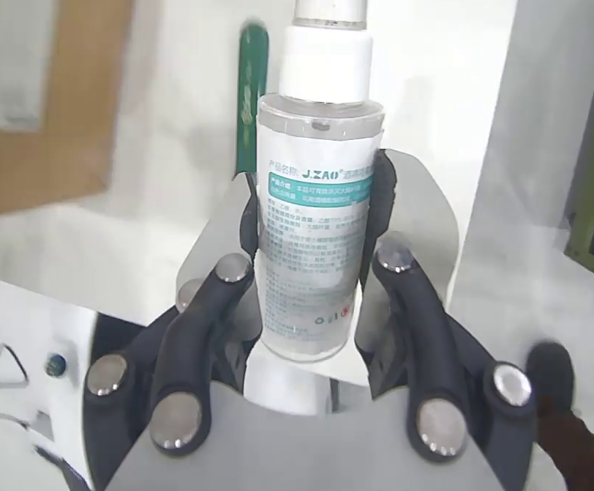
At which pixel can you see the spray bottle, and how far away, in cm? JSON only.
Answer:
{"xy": [320, 131], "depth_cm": 9.3}

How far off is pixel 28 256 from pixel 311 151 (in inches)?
13.89

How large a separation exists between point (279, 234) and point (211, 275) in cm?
3.1

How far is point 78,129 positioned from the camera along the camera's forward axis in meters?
0.245

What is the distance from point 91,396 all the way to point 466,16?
256 millimetres

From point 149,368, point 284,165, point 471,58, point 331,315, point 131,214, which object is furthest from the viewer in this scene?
point 131,214

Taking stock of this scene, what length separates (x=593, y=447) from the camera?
67.9 cm

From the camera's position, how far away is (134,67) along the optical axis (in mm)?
261

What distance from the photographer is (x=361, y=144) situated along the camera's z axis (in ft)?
0.321

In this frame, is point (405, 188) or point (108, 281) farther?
point (108, 281)

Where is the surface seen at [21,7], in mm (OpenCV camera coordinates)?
(-149, -125, 170)

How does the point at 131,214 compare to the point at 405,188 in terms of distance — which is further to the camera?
the point at 131,214

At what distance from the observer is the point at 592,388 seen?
837 mm

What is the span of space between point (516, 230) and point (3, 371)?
1638 millimetres

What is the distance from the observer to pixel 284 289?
124mm

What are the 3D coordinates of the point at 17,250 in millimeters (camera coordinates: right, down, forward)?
(-261, 6, 340)

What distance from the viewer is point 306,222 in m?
0.109

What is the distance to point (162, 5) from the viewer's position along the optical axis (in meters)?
0.241
